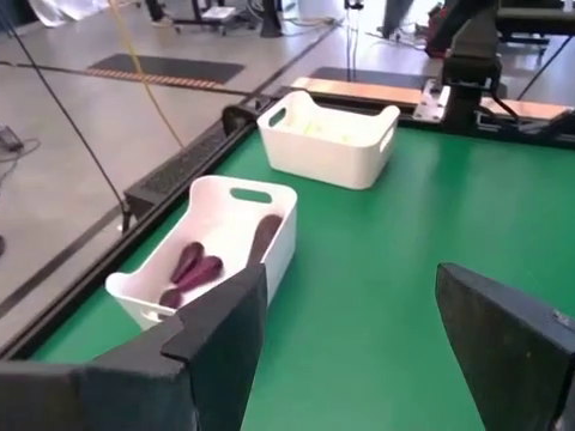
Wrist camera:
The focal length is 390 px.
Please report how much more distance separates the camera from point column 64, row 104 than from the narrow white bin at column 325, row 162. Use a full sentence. The additional distance from the camera to point column 64, row 104, beyond the narrow white bin at column 325, row 162, is 2.65 m.
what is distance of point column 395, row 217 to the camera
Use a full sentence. The camera sees point column 395, row 217 at a depth of 0.53 m.
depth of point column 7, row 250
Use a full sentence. Point column 7, row 250 appears at a camera distance of 1.91 m.
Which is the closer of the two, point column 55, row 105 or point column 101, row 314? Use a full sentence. In the comparison between point column 55, row 105 and point column 101, row 314, the closer to the camera is point column 101, row 314.
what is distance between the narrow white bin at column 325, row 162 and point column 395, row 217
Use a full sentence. From the narrow white bin at column 325, row 162 to point column 395, row 217 it is 0.13 m.
